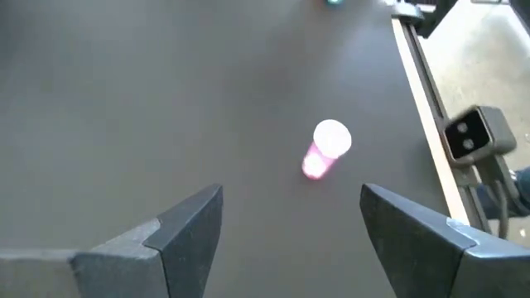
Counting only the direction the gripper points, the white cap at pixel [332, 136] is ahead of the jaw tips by 9.8 centimetres.
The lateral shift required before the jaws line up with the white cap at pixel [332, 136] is 3.9 centimetres to the right.
